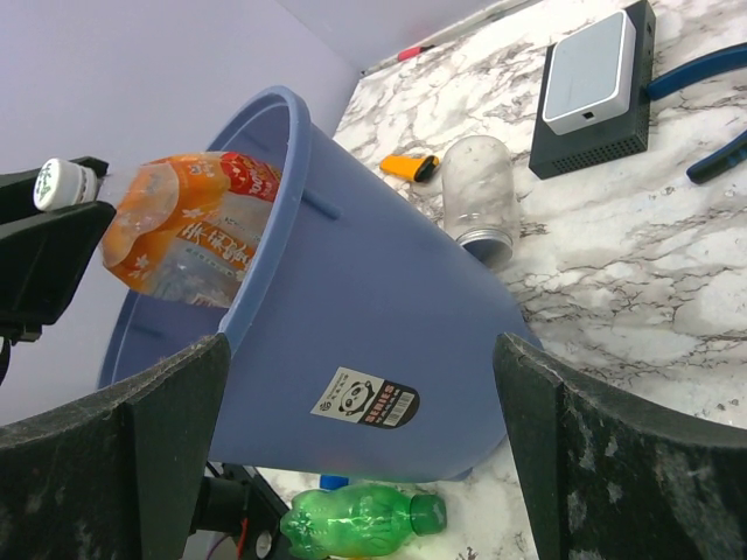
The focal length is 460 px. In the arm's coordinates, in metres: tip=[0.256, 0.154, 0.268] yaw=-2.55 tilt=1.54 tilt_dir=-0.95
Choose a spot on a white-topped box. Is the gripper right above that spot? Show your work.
White-topped box: at (590, 88)
Where the gripper would land: (651, 480)
Offset right in the image ~ 0.079 m (measured parallel to the ground, though from here the point appears left of the landing spot)
Offset up in the image ~ 0.302 m
Image right, in the arm's axes = (cos(yaw), sin(yaw)) = (cos(-2.55), sin(-2.55)) = (-0.830, -0.558)
Image up, in the arm's axes = (-sin(yaw), cos(yaw)) = (0.558, -0.830)
Move = offset right * image right + offset up * image up = 0.079 * (-0.830, -0.558) + 0.302 * (0.558, -0.830) = (0.103, -0.295) m
Target = tip + move = (0.256, 0.154) + (0.103, -0.295) = (0.359, -0.141) m
Distance to move = sqrt(0.103**2 + (-0.295)**2) = 0.312 m
Lined up (within 0.02 m)? 0.312 >= 0.02, so no
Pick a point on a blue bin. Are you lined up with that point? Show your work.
Blue bin: at (385, 292)
Where the gripper would land: (651, 480)
Offset right in the image ~ -0.039 m
Offset up in the image ~ 0.069 m
Image right, in the arm's axes = (cos(yaw), sin(yaw)) = (cos(-2.55), sin(-2.55)) = (-0.830, -0.558)
Image up, in the arm's axes = (-sin(yaw), cos(yaw)) = (0.558, -0.830)
Move = offset right * image right + offset up * image up = -0.039 * (-0.830, -0.558) + 0.069 * (0.558, -0.830) = (0.071, -0.036) m
Target = tip + move = (0.256, 0.154) + (0.071, -0.036) = (0.327, 0.118) m
Distance to move = sqrt(0.071**2 + (-0.036)**2) = 0.080 m
Lined up (within 0.02 m)? 0.080 >= 0.02, so no
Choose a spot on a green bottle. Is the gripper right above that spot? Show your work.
Green bottle: at (362, 520)
Where the gripper would land: (651, 480)
Offset right in the image ~ -0.223 m
Offset up in the image ~ 0.002 m
Image right, in the arm's axes = (cos(yaw), sin(yaw)) = (cos(-2.55), sin(-2.55)) = (-0.830, -0.558)
Image up, in the arm's axes = (-sin(yaw), cos(yaw)) = (0.558, -0.830)
Move = offset right * image right + offset up * image up = -0.223 * (-0.830, -0.558) + 0.002 * (0.558, -0.830) = (0.186, 0.123) m
Target = tip + move = (0.256, 0.154) + (0.186, 0.123) = (0.442, 0.277) m
Distance to move = sqrt(0.186**2 + 0.123**2) = 0.223 m
Lined up (within 0.02 m)? 0.223 >= 0.02, so no
